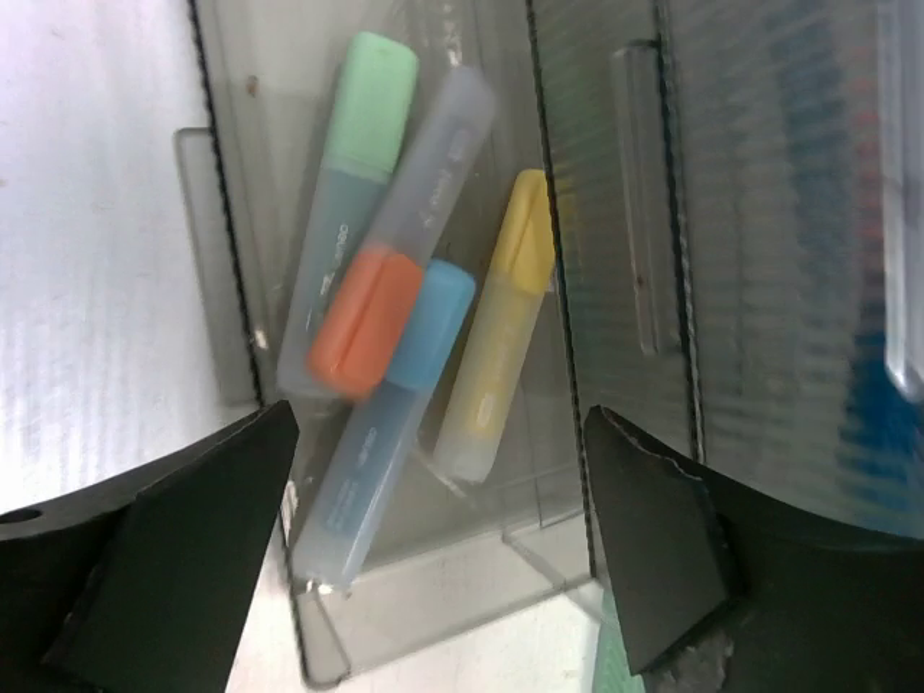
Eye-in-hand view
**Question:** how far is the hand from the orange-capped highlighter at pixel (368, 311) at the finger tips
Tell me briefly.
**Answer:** Roughly 3.9 cm.

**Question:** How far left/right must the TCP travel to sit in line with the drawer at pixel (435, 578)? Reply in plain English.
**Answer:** Roughly 0.5 cm to the left for the drawer at pixel (435, 578).

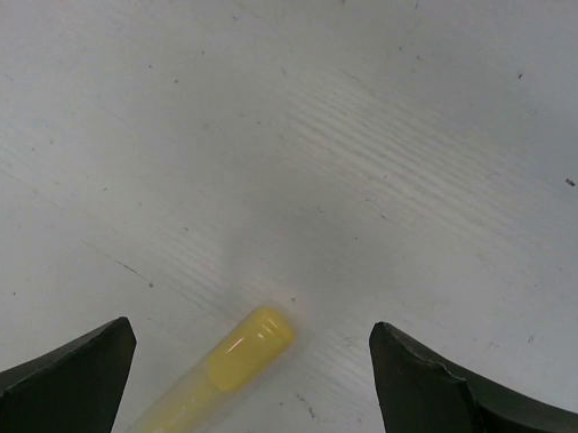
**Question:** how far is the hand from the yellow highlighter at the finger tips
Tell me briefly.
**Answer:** Roughly 8.4 cm.

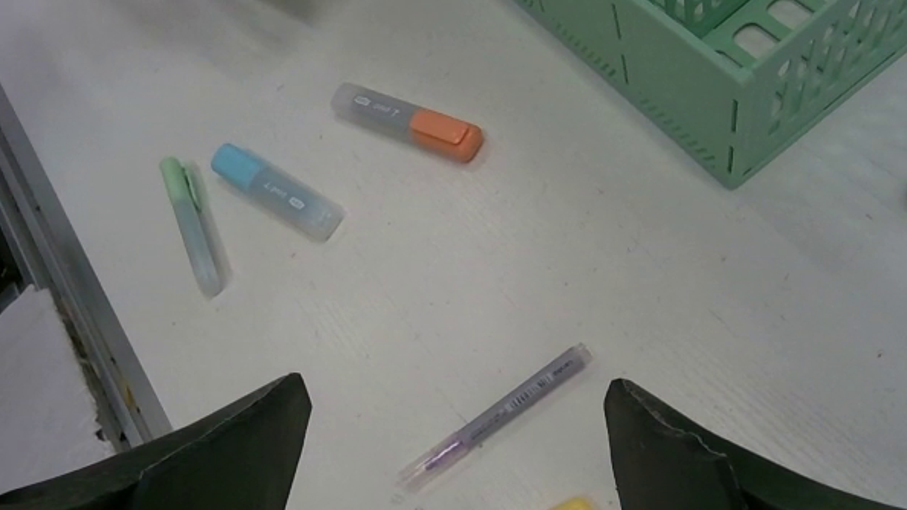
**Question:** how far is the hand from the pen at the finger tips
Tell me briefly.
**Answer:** Roughly 16.9 cm.

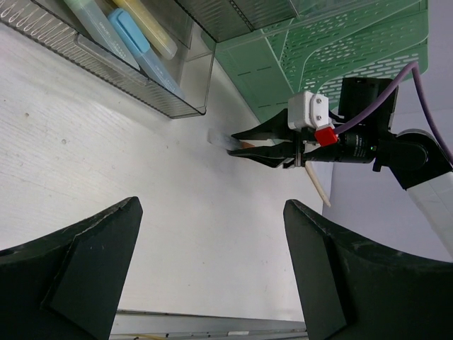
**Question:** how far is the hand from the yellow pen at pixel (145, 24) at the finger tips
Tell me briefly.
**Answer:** Roughly 23.8 cm.

